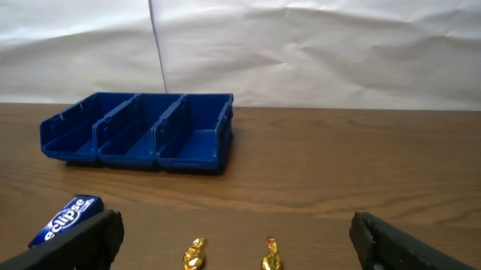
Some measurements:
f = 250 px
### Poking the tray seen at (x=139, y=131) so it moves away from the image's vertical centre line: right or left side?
right

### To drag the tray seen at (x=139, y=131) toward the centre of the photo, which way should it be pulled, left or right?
right

